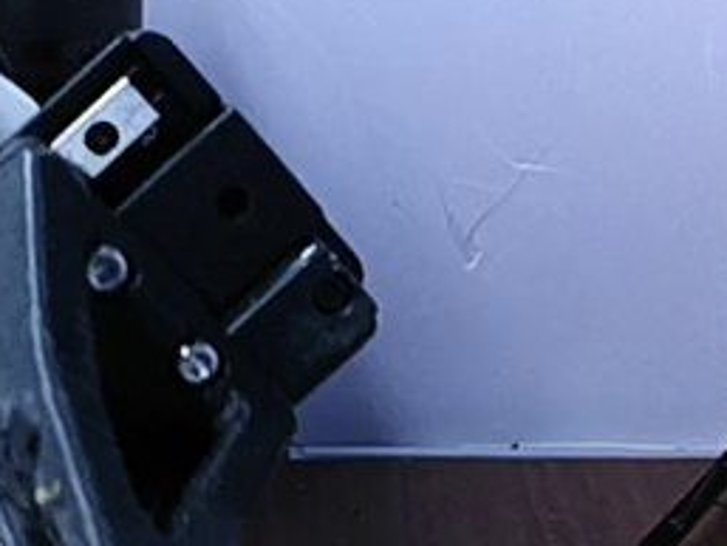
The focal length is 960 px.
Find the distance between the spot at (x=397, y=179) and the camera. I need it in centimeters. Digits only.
69.9
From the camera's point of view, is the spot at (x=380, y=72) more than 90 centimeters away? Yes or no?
No
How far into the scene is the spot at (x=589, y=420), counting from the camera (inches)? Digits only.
31.2
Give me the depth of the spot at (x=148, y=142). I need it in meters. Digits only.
0.163
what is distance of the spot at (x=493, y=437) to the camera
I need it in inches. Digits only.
31.2
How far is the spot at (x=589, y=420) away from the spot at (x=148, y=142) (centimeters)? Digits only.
68.5
